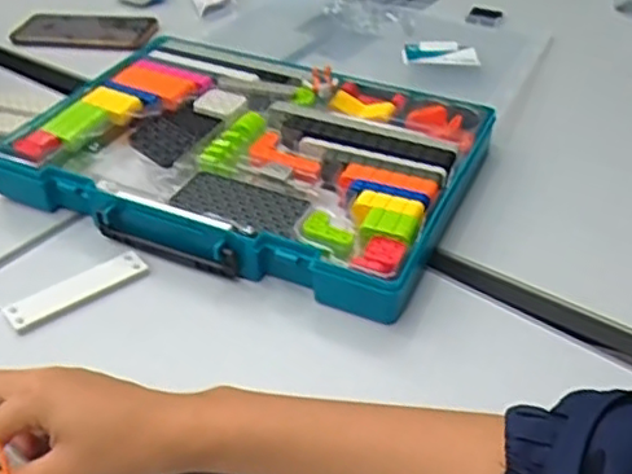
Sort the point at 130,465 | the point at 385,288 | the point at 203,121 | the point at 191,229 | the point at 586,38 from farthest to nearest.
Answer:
the point at 586,38 → the point at 203,121 → the point at 191,229 → the point at 385,288 → the point at 130,465

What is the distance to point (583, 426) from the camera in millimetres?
349

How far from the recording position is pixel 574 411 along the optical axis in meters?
0.367

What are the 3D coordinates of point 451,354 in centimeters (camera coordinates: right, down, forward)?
(9.0, 7.8, 49.3)

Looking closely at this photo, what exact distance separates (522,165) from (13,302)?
2.122 feet

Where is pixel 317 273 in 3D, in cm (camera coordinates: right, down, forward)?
(0.1, 2.5, 50.3)

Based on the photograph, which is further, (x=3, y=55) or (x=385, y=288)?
(x=3, y=55)

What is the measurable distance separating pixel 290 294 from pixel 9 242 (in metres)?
0.234

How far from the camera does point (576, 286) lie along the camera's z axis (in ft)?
3.330

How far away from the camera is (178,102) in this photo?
2.214ft

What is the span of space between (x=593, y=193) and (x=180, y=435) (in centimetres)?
71.6

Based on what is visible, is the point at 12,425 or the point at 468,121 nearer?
the point at 12,425

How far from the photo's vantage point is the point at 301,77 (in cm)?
69.8

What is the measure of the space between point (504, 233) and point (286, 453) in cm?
68.6

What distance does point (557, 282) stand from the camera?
3.350 ft

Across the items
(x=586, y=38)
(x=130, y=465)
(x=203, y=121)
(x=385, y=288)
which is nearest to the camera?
(x=130, y=465)

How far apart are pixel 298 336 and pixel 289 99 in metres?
0.255

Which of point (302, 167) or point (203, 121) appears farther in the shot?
point (203, 121)

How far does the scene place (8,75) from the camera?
802 mm

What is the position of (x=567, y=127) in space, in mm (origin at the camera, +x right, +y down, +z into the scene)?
(301, -131, 883)

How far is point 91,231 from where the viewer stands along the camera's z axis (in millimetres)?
577

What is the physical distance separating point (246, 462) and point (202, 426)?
1.15 inches

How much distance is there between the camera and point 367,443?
14.61 inches
